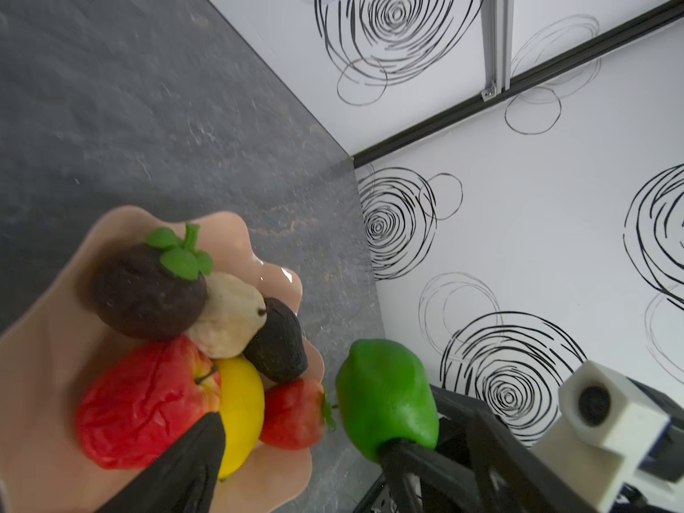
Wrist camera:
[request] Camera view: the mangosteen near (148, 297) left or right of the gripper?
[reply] left
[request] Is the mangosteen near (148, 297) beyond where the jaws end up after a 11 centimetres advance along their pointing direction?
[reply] no
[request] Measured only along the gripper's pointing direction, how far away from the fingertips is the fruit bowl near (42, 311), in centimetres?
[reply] approximately 6.0 centimetres
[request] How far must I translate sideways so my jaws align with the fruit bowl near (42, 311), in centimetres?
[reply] 15.4 centimetres left
